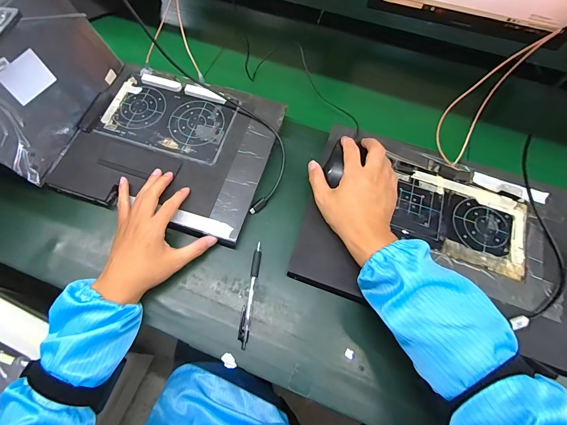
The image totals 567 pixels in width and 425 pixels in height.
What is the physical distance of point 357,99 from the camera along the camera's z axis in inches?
29.93

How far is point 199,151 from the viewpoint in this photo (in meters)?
0.489

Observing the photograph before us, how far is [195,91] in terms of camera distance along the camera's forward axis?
0.521 metres

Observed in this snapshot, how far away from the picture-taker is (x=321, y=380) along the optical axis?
1.353 feet

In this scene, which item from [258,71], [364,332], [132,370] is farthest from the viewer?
[132,370]

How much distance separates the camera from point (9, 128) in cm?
39.7

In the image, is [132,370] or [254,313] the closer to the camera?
[254,313]

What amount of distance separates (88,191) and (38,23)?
246 millimetres

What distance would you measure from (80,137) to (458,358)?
0.571 m

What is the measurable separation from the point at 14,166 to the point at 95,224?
0.131 meters

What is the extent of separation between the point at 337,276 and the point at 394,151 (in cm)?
23.4

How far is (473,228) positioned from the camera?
492 mm

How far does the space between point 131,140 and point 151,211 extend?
0.148 m

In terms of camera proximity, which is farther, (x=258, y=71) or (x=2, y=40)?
(x=258, y=71)

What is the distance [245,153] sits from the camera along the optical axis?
1.635 feet

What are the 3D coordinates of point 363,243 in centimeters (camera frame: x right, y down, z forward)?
(9.5, 3.7, 40.8)

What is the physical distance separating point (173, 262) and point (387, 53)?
0.681 metres

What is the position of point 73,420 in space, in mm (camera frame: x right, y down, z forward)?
(-224, 220, 332)

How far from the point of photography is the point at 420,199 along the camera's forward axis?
50.0 cm

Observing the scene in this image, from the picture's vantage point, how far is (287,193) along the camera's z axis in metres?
0.511

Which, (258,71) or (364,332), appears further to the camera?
(258,71)

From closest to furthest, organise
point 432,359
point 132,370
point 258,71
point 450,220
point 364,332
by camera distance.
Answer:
point 432,359 < point 364,332 < point 450,220 < point 258,71 < point 132,370

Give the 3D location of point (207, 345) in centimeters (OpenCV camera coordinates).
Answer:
(-9.9, 16.8, 41.2)
